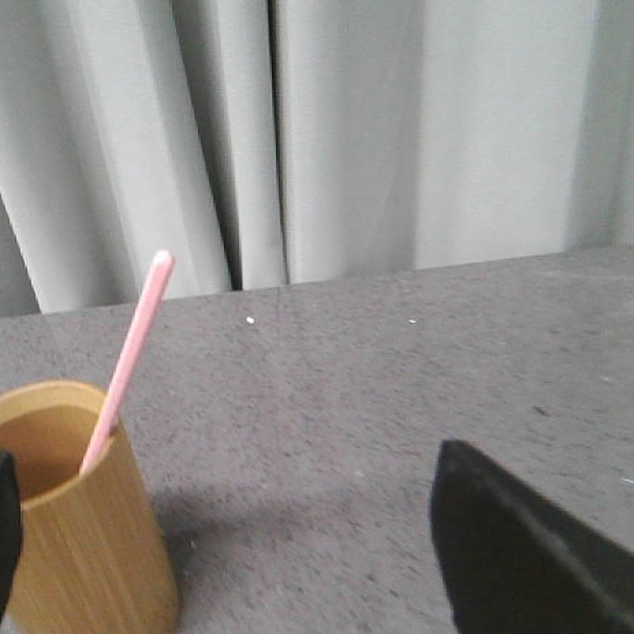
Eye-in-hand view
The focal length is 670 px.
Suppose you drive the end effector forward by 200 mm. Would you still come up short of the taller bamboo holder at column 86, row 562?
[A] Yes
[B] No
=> [B]
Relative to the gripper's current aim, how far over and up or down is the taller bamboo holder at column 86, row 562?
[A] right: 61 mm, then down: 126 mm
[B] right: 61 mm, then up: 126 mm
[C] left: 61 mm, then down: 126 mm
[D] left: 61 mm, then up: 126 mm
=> [C]
